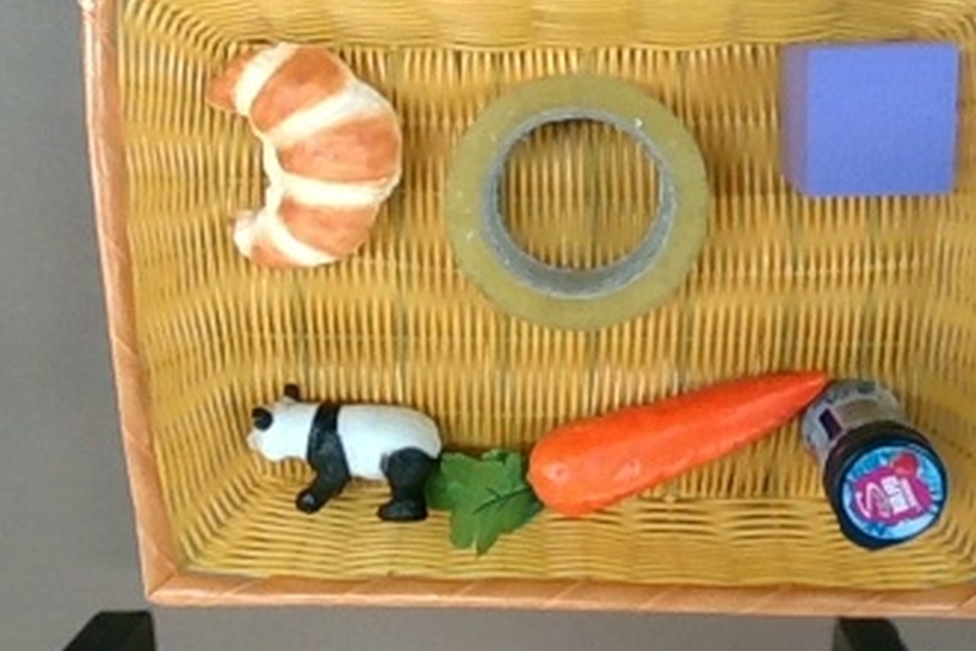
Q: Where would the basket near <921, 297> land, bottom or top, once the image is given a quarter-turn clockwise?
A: bottom
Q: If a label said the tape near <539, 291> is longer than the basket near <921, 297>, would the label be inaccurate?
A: yes
